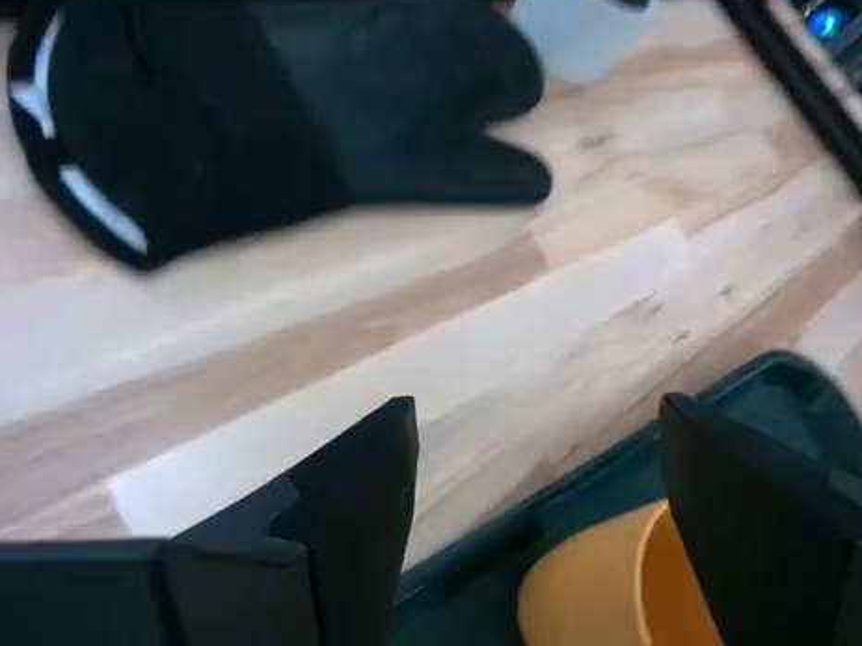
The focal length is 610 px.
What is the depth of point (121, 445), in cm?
24.1
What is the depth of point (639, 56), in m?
0.569
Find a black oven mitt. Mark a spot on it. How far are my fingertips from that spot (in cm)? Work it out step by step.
Where the fingertips would meet: at (536, 422), depth ≈ 11.0 cm
Black oven mitt: at (224, 118), depth ≈ 30.0 cm
Forward = object depth - fingertip depth = 30.0 - 11.0 = 19.0 cm
Right of the fingertips ≈ -13.8 cm
Down from the fingertips ≈ -11.8 cm
Straight-line distance = sqrt(forward^2 + right^2 + down^2) = sqrt(19.0^2 + (-13.8)^2 + (-11.8)^2) = 26.3 cm
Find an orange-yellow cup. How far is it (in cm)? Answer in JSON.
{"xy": [609, 591], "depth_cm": 21.3}
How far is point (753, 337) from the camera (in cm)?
47.0
